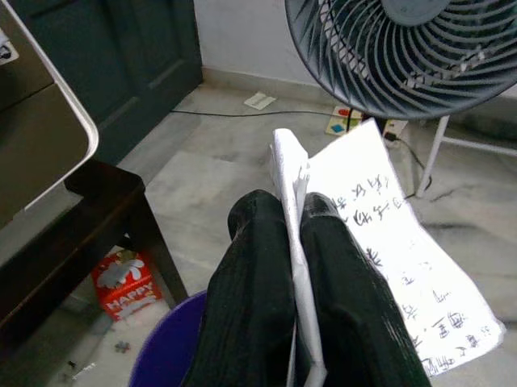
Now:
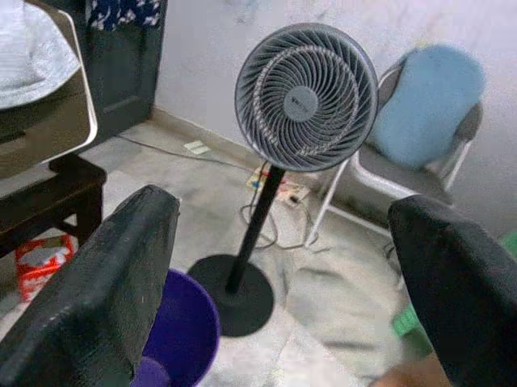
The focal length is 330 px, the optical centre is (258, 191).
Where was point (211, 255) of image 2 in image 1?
hidden
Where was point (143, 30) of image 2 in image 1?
out of view
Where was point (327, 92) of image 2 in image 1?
out of view
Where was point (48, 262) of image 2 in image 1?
[124, 280]
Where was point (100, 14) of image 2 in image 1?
out of view
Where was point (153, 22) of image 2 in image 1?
out of view
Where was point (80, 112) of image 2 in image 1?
[60, 114]
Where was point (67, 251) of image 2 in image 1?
[141, 263]
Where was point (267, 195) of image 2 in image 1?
hidden
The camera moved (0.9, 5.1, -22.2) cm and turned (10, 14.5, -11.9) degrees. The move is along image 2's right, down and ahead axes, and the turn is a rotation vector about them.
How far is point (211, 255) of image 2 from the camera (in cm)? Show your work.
Match in image 1: hidden, so can't triangulate
Depth by eye: about 112.2 cm
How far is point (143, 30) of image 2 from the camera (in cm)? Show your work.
Match in image 1: out of view, so can't triangulate
Depth by eye: about 135.7 cm
